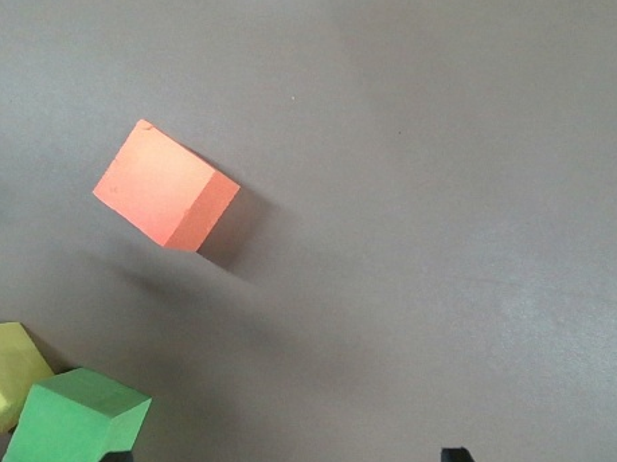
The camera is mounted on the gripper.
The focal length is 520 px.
### Sideways direction to move the gripper away from the orange block at pixel column 156, row 184? Format: JSON
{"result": "right"}

### Assuming the orange block at pixel column 156, row 184 stays put, should the green block at pixel column 79, row 417 be carried down or up in the picture to reach it? Format: JSON
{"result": "up"}

### Right or left? Which way must the green block at pixel column 79, row 417 be moved for it to appear horizontally centred in the photo? Format: JSON
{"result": "right"}

